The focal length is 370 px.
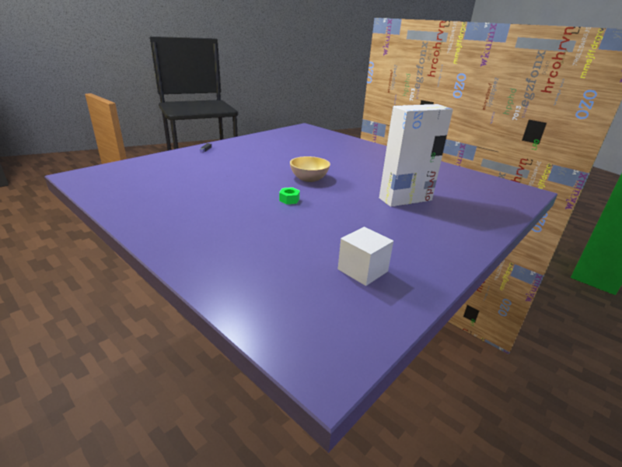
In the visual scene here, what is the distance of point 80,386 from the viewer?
1.113m

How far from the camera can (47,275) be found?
5.136ft

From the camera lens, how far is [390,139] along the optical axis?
2.046 ft

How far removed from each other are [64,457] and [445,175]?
3.781 ft

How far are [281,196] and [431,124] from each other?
0.901 ft

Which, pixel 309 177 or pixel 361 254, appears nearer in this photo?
pixel 361 254

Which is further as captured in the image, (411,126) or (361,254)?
(411,126)

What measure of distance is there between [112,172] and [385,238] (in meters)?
0.567

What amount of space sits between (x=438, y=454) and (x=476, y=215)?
27.98 inches

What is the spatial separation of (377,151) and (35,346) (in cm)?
126.7

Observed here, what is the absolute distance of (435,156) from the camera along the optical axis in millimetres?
639

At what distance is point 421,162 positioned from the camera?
634 millimetres

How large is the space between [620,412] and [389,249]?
3.915 ft

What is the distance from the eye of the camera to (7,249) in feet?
5.625

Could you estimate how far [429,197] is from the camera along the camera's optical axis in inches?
26.80

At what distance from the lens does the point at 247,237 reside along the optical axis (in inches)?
21.32

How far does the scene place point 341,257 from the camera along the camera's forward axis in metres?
0.469

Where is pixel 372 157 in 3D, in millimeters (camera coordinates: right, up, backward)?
(149, 182, -892)

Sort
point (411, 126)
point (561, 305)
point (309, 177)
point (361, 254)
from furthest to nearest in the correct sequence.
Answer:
point (561, 305) > point (309, 177) > point (411, 126) > point (361, 254)

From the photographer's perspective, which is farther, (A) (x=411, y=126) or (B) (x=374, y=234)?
(A) (x=411, y=126)

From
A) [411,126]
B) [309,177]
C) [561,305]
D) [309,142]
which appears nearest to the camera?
[411,126]

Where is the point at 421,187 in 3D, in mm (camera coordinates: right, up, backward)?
(196, 81, -661)

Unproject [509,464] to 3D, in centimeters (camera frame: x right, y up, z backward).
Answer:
(52.2, -60.5, -97.5)
